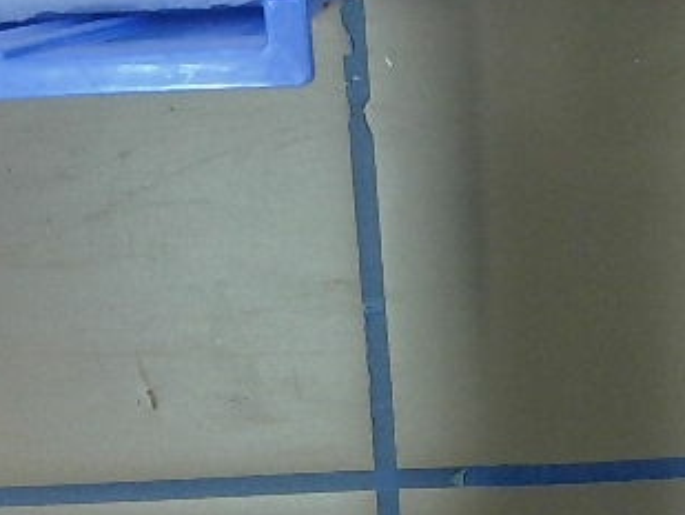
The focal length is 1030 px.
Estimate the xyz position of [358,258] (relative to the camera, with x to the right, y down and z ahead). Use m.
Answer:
(0.007, 0.000, 0.446)

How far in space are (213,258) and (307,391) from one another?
73mm

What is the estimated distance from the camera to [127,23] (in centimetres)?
37.7

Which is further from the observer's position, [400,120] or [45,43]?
[400,120]

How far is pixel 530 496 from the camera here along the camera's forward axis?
1.541 ft

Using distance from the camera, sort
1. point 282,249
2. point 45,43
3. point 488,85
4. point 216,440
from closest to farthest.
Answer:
point 45,43
point 488,85
point 282,249
point 216,440

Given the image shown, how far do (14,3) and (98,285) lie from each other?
5.04 inches

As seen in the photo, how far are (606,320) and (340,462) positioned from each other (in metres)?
0.136

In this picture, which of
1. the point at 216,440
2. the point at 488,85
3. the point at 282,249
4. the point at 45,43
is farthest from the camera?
the point at 216,440

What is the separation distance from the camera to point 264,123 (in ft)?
1.421

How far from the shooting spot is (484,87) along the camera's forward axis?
1.374 ft

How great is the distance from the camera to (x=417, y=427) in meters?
0.466

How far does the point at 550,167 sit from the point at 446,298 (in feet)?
0.239

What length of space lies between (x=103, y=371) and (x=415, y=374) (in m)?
0.140

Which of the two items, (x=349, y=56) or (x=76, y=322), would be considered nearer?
(x=349, y=56)

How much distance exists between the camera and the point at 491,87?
419mm

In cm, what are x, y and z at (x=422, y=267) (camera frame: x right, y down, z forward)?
(3.5, 0.4, 44.4)

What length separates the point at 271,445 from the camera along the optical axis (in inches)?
18.72

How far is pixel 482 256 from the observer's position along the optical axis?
1.443 feet

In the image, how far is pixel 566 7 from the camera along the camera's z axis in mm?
406

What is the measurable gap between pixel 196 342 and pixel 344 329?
2.61 inches

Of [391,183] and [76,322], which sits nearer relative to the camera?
[391,183]

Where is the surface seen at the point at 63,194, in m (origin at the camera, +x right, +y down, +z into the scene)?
(-0.119, -0.028, 0.451)
